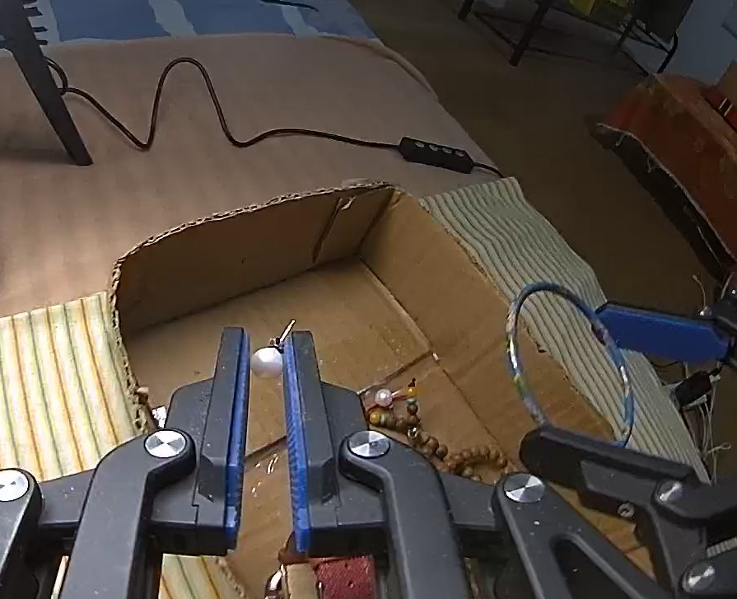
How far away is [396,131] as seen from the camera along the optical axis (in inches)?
16.95

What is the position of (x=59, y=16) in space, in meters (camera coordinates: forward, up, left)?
(0.373, 0.275, 0.296)

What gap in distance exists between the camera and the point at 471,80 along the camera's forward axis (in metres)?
1.392

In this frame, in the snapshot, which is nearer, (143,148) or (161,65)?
(143,148)

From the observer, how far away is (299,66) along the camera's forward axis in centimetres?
43.5

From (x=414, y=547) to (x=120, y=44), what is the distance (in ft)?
1.451

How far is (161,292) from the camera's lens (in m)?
0.214

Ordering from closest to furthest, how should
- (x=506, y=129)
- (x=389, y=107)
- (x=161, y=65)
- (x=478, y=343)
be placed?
(x=478, y=343) → (x=161, y=65) → (x=389, y=107) → (x=506, y=129)

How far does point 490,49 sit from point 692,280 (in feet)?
3.410

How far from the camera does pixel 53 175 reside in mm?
264

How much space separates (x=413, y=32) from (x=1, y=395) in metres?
1.594

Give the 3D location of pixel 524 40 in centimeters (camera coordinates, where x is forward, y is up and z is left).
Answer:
(155.2, 85.8, -58.6)

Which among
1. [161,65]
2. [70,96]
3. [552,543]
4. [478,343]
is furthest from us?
[161,65]

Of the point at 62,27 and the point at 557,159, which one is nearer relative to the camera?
the point at 62,27

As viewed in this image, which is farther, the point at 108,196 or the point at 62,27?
the point at 62,27

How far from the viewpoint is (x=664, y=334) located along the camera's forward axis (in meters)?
0.177

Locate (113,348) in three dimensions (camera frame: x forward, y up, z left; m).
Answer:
(0.221, -0.027, 0.120)

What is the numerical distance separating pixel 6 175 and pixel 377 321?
0.244 metres

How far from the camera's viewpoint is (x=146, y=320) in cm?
22.1

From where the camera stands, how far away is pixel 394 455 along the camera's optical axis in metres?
0.083

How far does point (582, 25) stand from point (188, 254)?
271.9 centimetres

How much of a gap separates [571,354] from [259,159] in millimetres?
263

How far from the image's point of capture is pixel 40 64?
0.667ft
